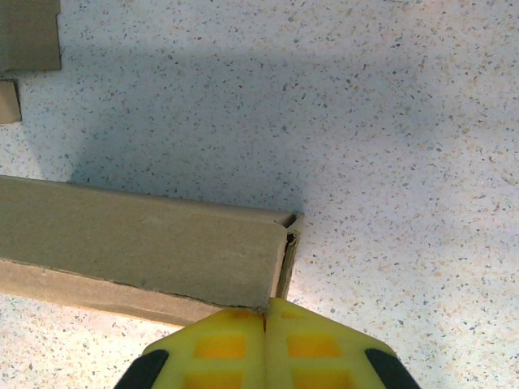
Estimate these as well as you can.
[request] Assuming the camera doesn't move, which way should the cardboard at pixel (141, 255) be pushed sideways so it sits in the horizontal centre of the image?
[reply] right
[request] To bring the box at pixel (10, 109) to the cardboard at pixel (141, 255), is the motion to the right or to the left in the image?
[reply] right
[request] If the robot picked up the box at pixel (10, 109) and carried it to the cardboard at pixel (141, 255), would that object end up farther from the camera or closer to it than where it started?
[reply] closer
